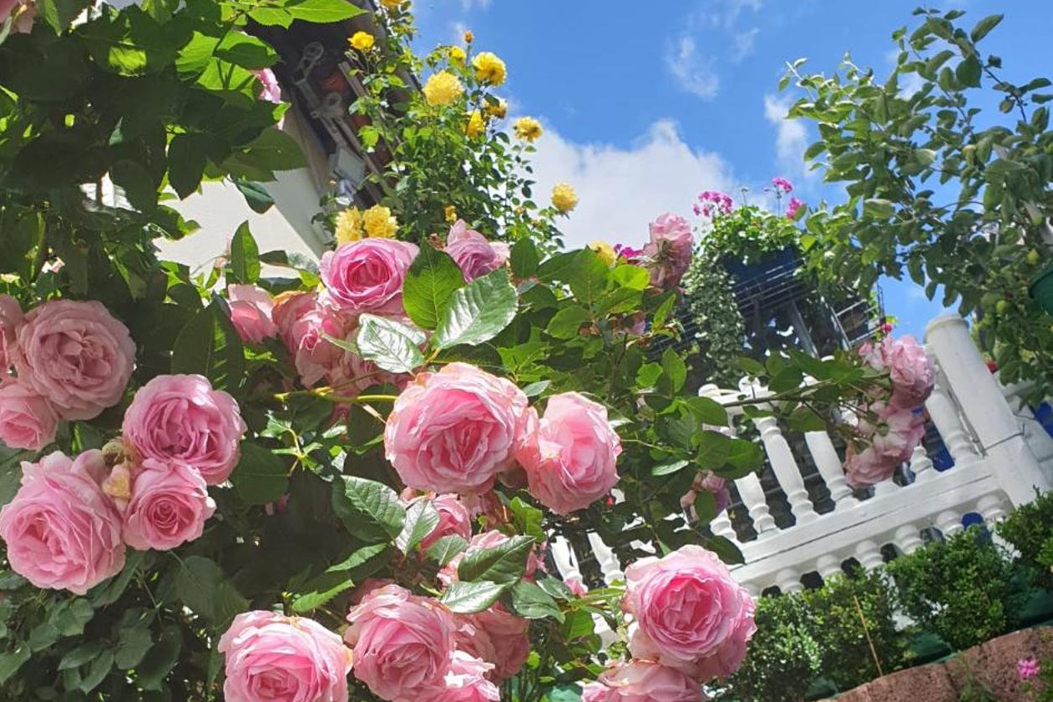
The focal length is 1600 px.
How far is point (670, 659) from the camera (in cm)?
139.4
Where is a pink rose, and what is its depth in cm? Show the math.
Pixel: (61, 527)
Edge pixels: (36, 462), (86, 592)
Apparent size = sqrt((86 - 36)**2 + (592 - 462)**2) = 139 px
Physical size ~ 10.4 cm
Depth = focal length * physical size / apparent size = 1600 * 10.4 / 139 = 119.7 cm
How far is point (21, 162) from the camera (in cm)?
117.7
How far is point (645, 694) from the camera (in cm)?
144.3
